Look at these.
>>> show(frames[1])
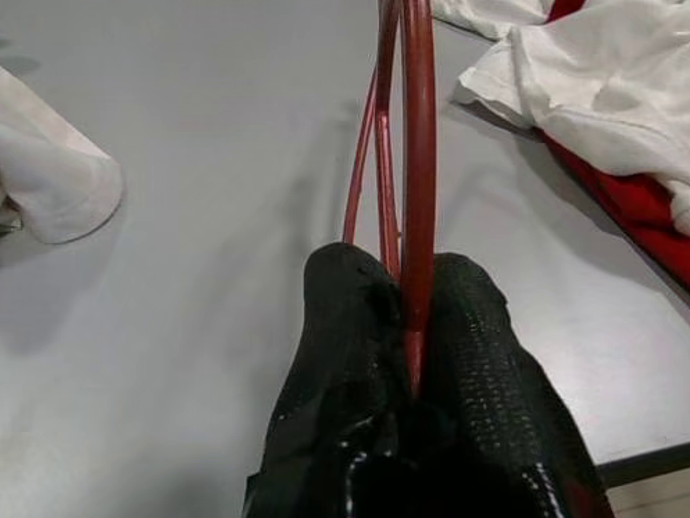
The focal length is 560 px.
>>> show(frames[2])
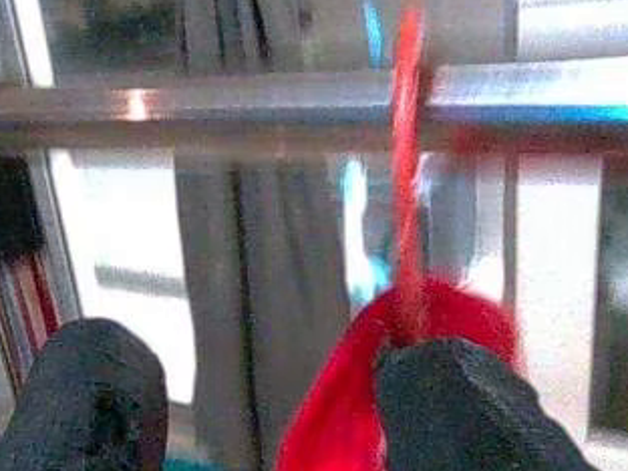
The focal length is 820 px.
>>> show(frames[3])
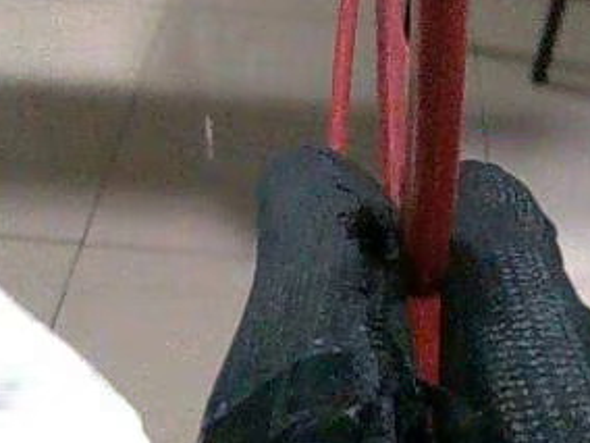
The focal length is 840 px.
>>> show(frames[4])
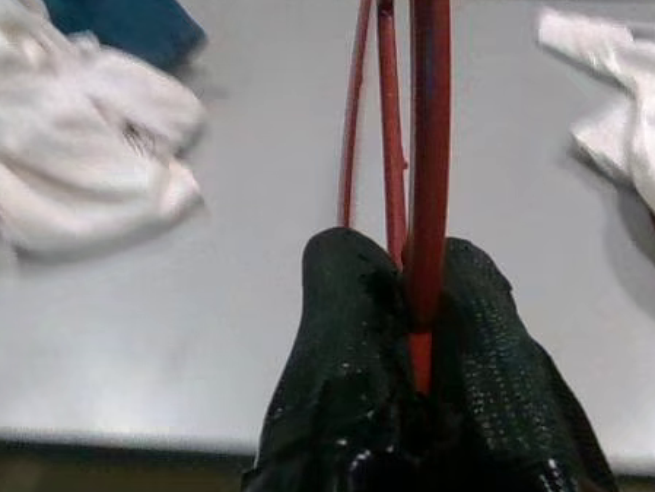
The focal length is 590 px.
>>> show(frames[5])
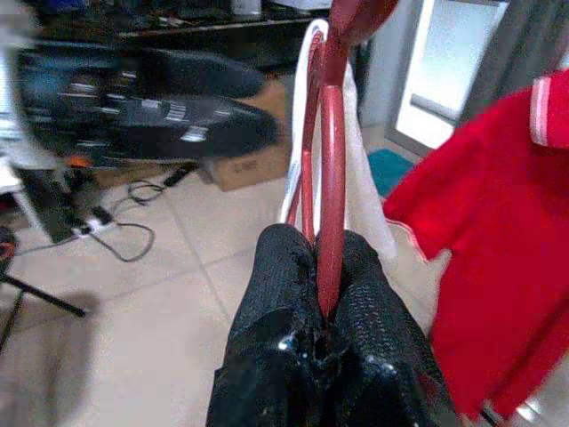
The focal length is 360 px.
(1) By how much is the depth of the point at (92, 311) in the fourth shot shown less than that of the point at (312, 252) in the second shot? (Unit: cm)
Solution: 79.5 cm
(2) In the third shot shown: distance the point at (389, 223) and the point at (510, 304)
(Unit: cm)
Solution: roughly 1.4 cm
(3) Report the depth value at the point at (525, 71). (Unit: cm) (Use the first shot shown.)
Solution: roughly 32.4 cm
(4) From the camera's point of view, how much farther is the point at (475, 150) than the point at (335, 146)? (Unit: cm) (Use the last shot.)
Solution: roughly 34.8 cm
